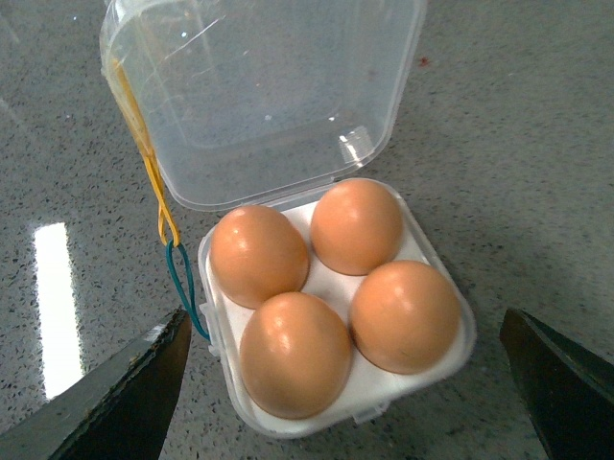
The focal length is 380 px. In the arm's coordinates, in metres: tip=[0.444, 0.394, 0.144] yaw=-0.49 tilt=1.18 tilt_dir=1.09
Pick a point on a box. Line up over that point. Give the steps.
Box: at (318, 419)
Going straight down, the gripper lands at: (331, 365)
Error right in the picture ≈ -0.005 m
Error up in the picture ≈ -0.013 m
Picture right, in the arm's axes = (cos(yaw), sin(yaw)) = (cos(-0.49), sin(-0.49)) = (0.882, -0.471)
Picture up, in the arm's axes = (-sin(yaw), cos(yaw)) = (0.471, 0.882)
Move = error right × picture right + error up × picture up = -0.005 × (0.882, -0.471) + (-0.013) × (0.471, 0.882) = (-0.011, -0.009) m
Target = tip + move = (0.444, 0.394) + (-0.011, -0.009) = (0.433, 0.385) m
Length of the move = √((-0.011)² + (-0.009)²) = 0.014 m
Lined up to begin with (within 0.02 m)? 0.014 < 0.02, so yes
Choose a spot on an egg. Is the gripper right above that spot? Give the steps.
Egg: at (294, 353)
Going straight down, the gripper lands at: (331, 365)
Error right in the picture ≈ -0.013 m
Error up in the picture ≈ 0.002 m
Picture right, in the arm's axes = (cos(yaw), sin(yaw)) = (cos(-0.49), sin(-0.49)) = (0.882, -0.471)
Picture up, in the arm's axes = (-sin(yaw), cos(yaw)) = (0.471, 0.882)
Move = error right × picture right + error up × picture up = -0.013 × (0.882, -0.471) + 0.002 × (0.471, 0.882) = (-0.011, 0.008) m
Target = tip + move = (0.444, 0.394) + (-0.011, 0.008) = (0.433, 0.402) m
Length of the move = √((-0.011)² + 0.008²) = 0.014 m
Lined up (within 0.02 m)? 0.014 < 0.02, so yes
